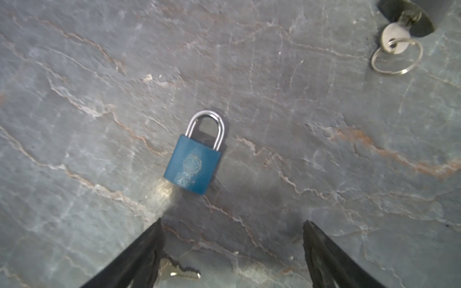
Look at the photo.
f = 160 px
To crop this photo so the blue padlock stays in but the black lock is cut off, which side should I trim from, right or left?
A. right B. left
A.

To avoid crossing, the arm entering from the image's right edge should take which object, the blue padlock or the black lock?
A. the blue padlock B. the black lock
B.

